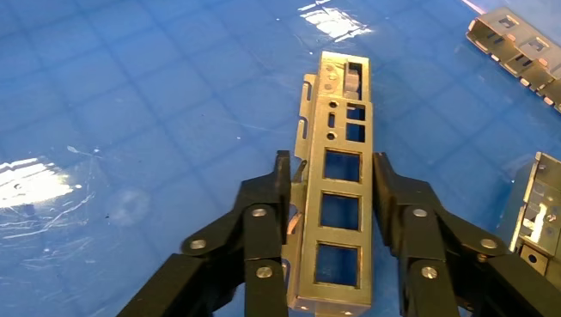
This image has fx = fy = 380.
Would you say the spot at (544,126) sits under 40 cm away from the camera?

Yes

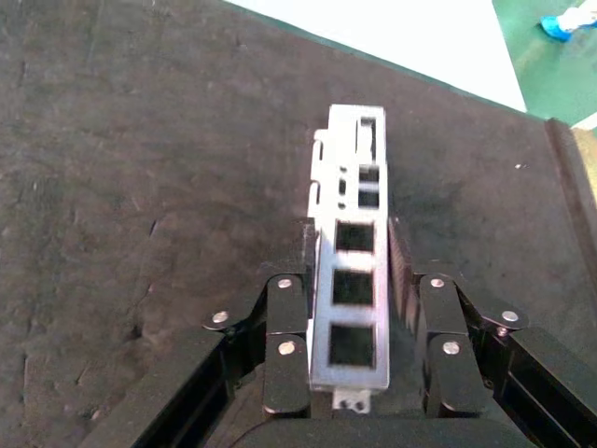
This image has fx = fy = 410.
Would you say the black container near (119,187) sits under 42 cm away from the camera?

Yes

